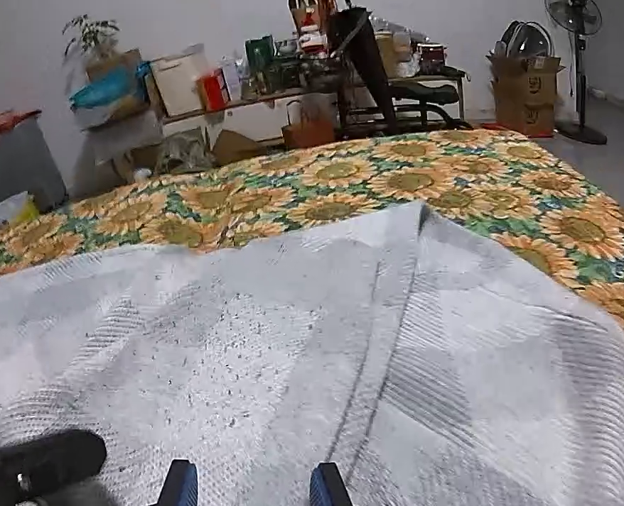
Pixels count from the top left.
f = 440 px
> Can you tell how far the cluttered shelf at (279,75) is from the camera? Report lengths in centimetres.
Maybe 215.9 cm.
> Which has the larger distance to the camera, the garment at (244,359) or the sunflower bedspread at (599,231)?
The more distant is the sunflower bedspread.
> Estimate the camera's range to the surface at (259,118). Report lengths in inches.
The depth is 87.1 in.
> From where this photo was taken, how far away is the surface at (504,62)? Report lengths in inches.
I'd say 89.5 in.
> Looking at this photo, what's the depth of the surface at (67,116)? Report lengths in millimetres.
2335 mm or so.
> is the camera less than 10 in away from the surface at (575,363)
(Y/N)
Y
